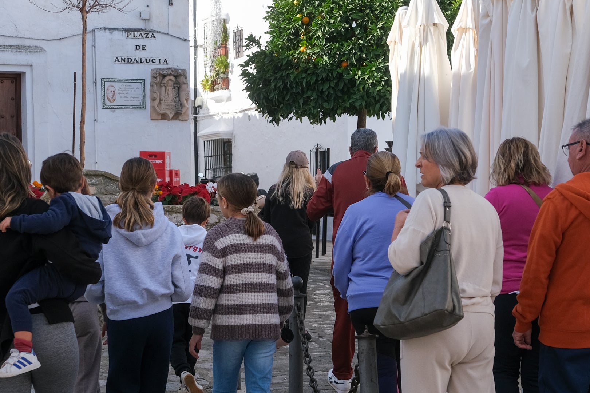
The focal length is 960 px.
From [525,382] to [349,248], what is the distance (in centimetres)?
111

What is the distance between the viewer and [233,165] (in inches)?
1035

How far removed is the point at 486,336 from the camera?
3.83 meters

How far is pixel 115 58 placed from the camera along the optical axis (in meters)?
15.4

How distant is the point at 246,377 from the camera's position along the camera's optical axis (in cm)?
467

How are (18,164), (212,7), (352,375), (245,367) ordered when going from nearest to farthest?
(18,164) → (245,367) → (352,375) → (212,7)

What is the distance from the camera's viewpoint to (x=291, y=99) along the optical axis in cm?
1587

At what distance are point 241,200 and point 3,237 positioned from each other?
142 cm

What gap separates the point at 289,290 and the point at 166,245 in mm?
663

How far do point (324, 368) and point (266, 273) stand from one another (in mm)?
3062

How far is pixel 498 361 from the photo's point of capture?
4796 mm

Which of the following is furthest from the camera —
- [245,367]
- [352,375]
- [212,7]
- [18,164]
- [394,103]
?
[212,7]

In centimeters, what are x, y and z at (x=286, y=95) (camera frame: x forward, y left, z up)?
(1586, 13, 165)

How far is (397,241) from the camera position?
3850 mm

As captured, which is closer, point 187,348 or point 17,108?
point 187,348

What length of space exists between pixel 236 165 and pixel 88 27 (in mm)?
10973

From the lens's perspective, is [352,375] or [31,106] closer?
[352,375]

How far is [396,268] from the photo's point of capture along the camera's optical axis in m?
3.84

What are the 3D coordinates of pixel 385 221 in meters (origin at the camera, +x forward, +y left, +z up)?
(4.87, -0.46, -0.13)

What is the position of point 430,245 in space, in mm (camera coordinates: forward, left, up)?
(3760, -531, -195)

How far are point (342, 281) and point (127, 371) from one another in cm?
122

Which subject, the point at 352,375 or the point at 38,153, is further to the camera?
the point at 38,153

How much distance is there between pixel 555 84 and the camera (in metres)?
5.41
